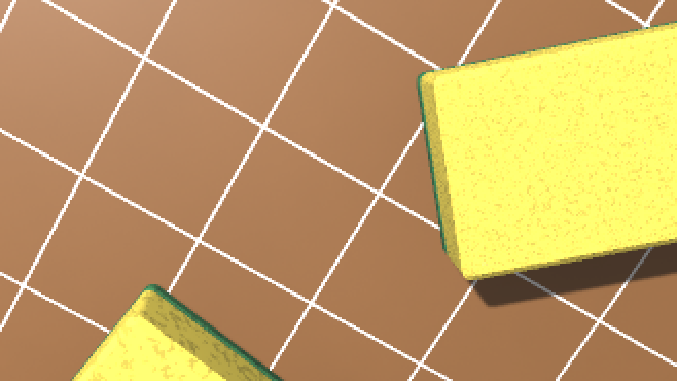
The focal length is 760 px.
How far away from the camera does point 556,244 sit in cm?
21.7

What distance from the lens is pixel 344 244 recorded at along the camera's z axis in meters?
0.242

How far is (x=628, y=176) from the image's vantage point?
0.704 ft

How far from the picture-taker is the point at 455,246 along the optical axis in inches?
8.69

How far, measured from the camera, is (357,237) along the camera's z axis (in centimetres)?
24.2

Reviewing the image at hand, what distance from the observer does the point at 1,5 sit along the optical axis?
0.220m

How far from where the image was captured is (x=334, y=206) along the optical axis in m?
0.240

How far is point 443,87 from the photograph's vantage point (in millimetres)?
206
